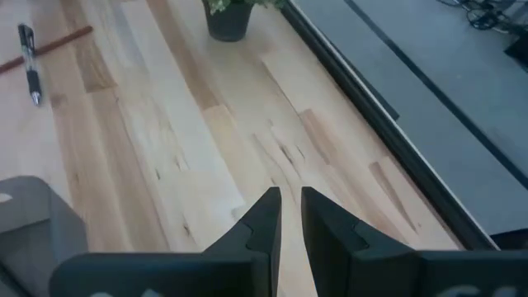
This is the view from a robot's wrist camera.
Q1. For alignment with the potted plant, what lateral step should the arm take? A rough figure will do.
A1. Left by 0.07 m

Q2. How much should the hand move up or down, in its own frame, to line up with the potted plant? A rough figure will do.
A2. Up by 0.11 m

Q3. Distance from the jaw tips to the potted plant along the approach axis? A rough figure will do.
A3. 0.36 m

